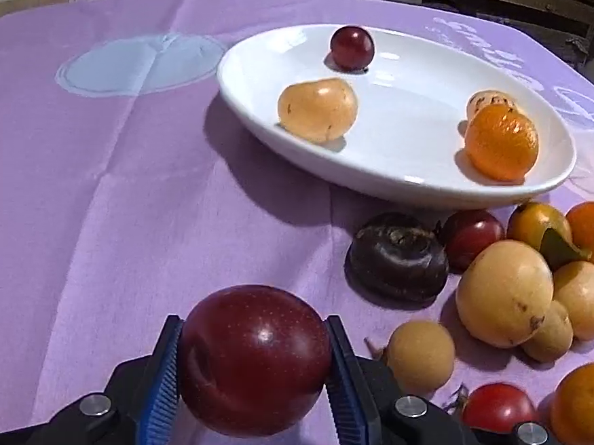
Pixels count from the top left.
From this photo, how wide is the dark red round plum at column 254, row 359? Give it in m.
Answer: 0.037 m
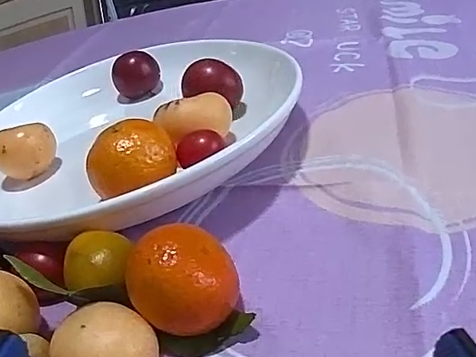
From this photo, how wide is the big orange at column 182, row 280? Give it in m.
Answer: 0.048 m
